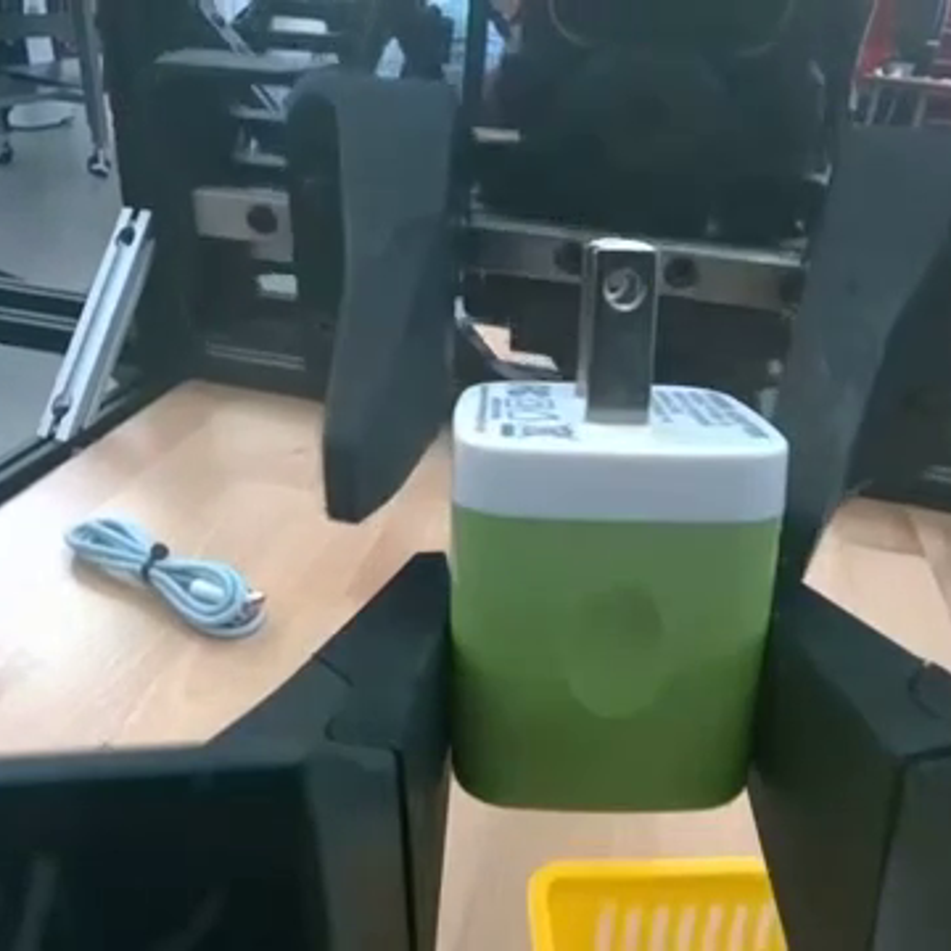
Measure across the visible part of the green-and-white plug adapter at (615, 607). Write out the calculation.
Actual size ≈ 5.6 cm
Endpoints: (611, 810), (625, 242)
Size in pixels = sqrt((625 - 611)^2 + (810 - 242)^2) = 568 px
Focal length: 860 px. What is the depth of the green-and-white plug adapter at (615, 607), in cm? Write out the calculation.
Depth = focal length * actual size / size in pixels = 860 * 5.6 / 568 = 8.5 cm
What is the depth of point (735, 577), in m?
0.079
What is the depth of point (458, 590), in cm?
8.2
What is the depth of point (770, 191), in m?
0.155
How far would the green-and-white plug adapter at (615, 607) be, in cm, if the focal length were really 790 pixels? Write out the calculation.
Depth = focal length * actual size / size in pixels = 790 * 5.6 / 568 = 7.8 cm
